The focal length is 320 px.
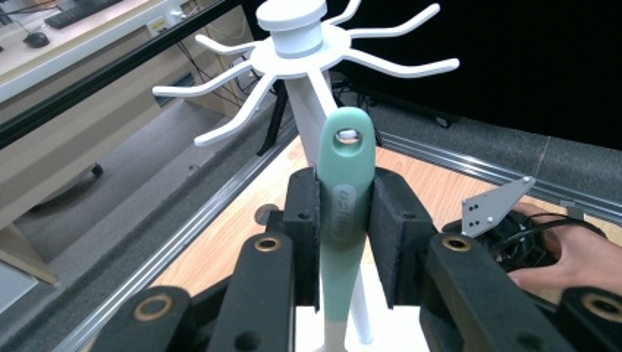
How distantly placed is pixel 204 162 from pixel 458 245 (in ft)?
5.620

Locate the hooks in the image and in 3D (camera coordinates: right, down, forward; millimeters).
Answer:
(294, 44), at (-6, -54, 132)

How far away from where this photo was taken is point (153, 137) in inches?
75.73

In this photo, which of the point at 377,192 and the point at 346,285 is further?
the point at 346,285

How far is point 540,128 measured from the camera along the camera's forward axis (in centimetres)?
125.7

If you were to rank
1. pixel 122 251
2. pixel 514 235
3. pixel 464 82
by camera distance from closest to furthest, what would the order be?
pixel 514 235 → pixel 464 82 → pixel 122 251

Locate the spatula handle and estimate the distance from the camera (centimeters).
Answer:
[345, 213], 10.7 centimeters

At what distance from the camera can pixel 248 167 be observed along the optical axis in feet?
5.267

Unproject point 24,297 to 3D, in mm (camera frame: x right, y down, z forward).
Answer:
(-1161, 495, 1284)

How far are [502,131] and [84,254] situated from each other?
199.8 centimetres

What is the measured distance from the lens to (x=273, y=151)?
1.663 meters

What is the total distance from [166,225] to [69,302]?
0.461m

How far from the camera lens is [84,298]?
4.170ft

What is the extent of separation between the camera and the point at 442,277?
64 millimetres

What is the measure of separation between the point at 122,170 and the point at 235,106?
721 mm

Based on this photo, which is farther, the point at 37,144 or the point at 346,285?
the point at 37,144

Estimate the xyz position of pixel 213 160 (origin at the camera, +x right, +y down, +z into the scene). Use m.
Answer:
(-0.512, -0.079, 1.693)

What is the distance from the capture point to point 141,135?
1.953 m

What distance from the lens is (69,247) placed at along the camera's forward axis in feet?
4.729
